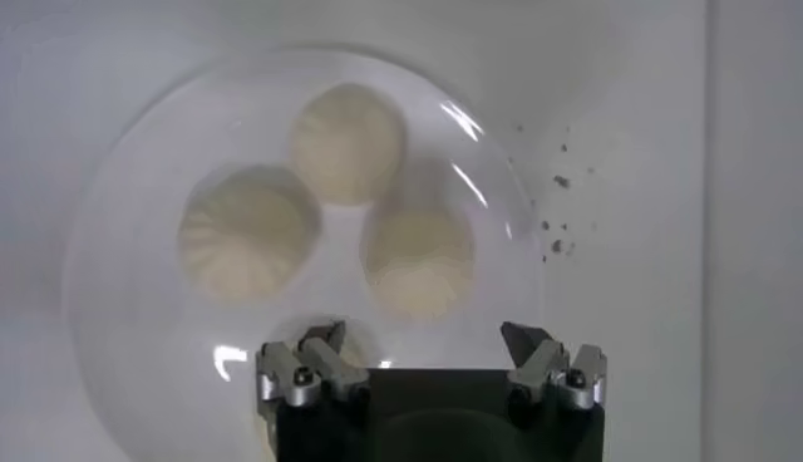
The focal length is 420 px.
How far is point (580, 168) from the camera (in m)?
0.350
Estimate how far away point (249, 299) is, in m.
0.284
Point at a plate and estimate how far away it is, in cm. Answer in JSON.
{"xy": [127, 240], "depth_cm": 26.4}
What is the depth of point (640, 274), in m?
0.354
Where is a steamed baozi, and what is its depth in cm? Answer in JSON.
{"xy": [345, 142], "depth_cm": 30.4}
